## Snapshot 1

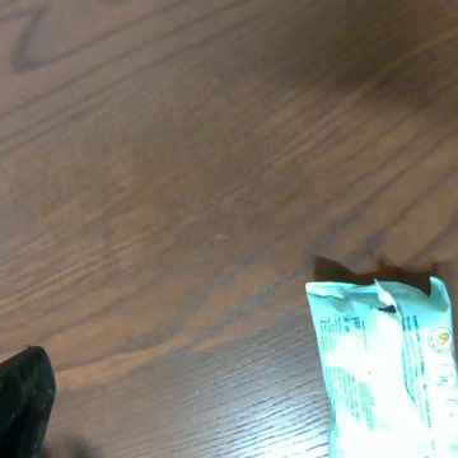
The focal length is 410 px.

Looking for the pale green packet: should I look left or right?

right

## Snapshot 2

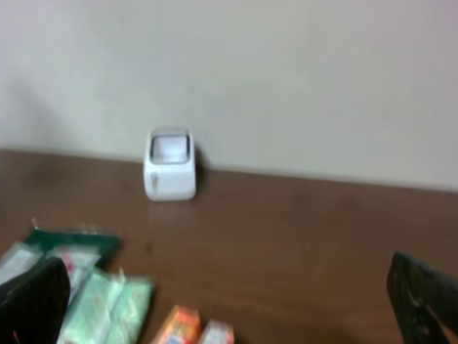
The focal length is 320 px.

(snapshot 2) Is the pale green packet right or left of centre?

left

